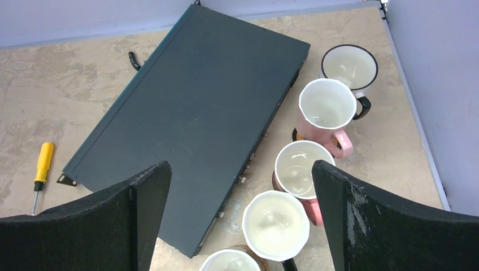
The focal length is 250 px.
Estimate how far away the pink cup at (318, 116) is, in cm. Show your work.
Actual size ≈ 7.9 cm
Opposite edges: (297, 115), (351, 119)
Size in the image = √((351 - 297)² + (119 - 115)²) = 54 px
Distance = focal length × actual size / size in the image = 250 × 7.9 / 54 = 36.6 cm
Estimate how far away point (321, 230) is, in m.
0.404
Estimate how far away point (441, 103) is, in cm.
43.7
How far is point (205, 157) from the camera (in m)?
0.422
